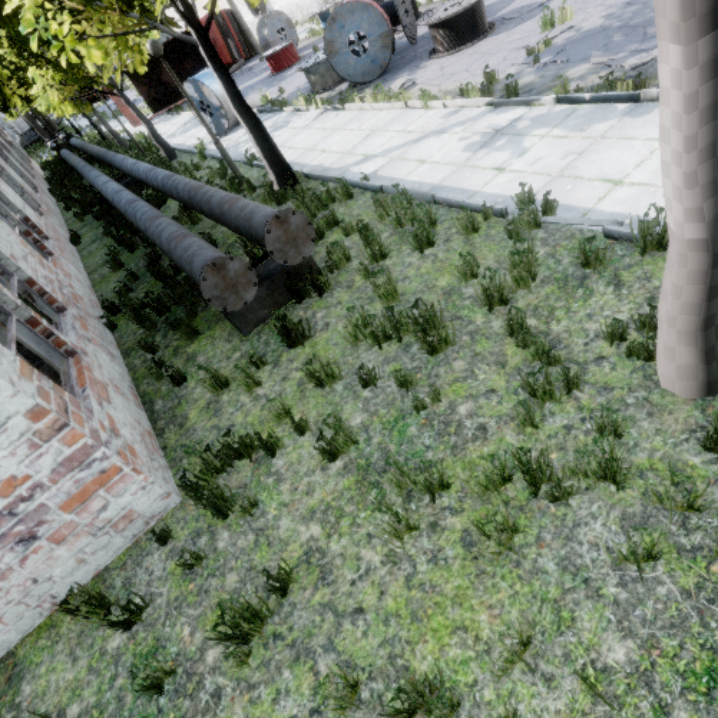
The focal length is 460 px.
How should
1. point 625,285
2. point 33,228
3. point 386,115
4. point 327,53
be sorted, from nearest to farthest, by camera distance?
point 625,285
point 386,115
point 33,228
point 327,53

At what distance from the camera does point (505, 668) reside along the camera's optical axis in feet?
9.02

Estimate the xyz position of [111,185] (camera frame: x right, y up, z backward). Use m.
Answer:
(-6.80, 4.79, -13.53)

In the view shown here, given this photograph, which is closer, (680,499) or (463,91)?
(680,499)

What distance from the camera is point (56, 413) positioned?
14.2 ft

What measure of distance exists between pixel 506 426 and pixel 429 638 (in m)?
1.82

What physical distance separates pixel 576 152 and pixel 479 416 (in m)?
4.82

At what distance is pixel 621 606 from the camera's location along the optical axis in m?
2.73

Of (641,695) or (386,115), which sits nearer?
(641,695)

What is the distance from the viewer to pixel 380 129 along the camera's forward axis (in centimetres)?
1120

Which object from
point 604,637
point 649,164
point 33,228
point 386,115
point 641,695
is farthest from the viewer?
point 33,228

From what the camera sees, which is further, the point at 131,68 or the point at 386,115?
the point at 386,115

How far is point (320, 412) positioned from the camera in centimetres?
525

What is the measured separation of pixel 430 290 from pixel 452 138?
4698 millimetres

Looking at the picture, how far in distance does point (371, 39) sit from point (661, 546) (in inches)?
613

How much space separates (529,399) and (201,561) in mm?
3450

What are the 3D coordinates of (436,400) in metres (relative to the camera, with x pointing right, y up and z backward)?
(0.80, -0.42, -4.55)

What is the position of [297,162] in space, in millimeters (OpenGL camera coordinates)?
(-1532, 5063, -12207)

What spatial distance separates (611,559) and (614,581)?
138mm

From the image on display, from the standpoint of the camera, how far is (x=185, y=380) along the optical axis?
700 cm

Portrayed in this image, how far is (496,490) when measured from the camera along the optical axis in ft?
11.7

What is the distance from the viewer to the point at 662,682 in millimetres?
2400

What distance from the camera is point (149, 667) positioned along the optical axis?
13.1 ft
